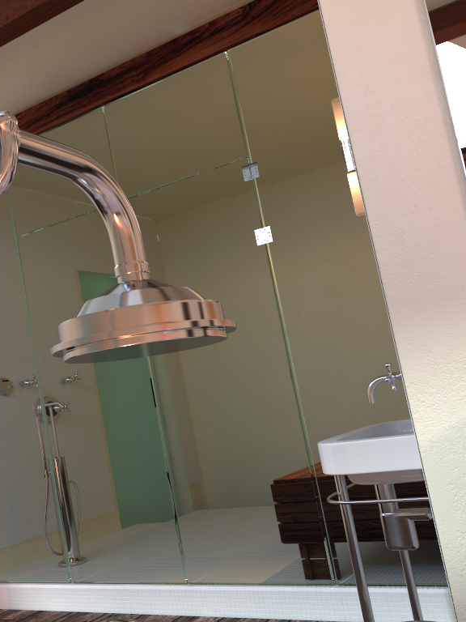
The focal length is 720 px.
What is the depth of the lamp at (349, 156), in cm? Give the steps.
Edges: (334, 98), (361, 216)
Actual size ≈ 32.9 cm
Size in the image = √((361 − 334)² + (216 − 98)²) = 121 px
Depth = focal length × actual size ÷ size in the image = 720 × 32.9 ÷ 121 = 195.8 cm
